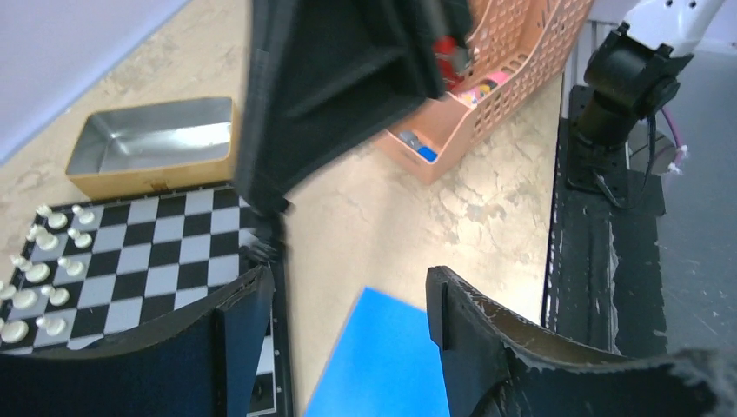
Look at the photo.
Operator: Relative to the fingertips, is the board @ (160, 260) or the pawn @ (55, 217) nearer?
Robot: the board
